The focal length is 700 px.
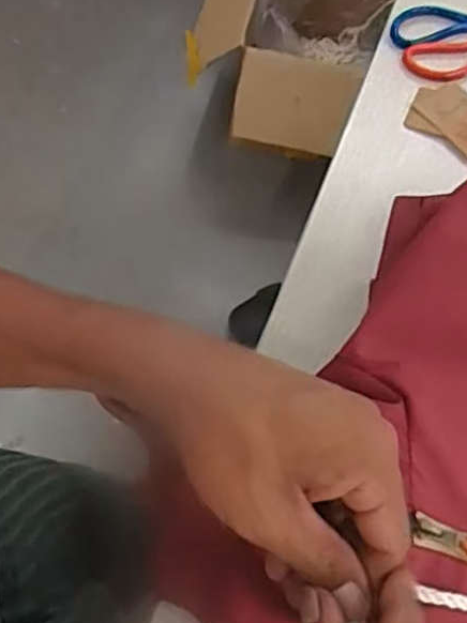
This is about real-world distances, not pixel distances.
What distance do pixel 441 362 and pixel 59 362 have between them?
25.2 centimetres

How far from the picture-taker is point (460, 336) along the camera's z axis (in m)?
0.445

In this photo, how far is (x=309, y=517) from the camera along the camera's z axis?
11.00 inches

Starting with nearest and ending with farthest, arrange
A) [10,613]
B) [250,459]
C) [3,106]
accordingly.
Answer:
[250,459], [10,613], [3,106]

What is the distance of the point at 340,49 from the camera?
1.612 meters

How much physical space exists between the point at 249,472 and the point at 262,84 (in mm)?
1219

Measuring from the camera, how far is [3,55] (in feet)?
5.578

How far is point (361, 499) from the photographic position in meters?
0.279

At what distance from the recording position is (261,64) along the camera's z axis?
1.352 meters

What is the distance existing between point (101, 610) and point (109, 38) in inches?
60.99

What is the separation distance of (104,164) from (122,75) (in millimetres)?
222

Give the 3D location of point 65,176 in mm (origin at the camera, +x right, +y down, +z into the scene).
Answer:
(-424, -343, 1702)

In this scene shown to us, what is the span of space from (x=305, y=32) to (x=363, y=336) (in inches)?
56.62

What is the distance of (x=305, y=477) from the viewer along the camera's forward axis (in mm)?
272

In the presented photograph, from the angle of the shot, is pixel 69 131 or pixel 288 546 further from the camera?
pixel 69 131

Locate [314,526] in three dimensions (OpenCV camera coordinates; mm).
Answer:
(30, 82, 280)

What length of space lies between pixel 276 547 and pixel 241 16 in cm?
161.9

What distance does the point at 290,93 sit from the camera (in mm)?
1378

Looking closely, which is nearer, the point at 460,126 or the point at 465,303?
the point at 465,303

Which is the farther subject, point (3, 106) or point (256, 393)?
point (3, 106)

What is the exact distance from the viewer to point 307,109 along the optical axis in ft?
4.545

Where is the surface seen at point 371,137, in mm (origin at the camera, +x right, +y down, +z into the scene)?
(136, -176, 702)

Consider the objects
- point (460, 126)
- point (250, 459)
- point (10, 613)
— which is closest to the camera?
point (250, 459)
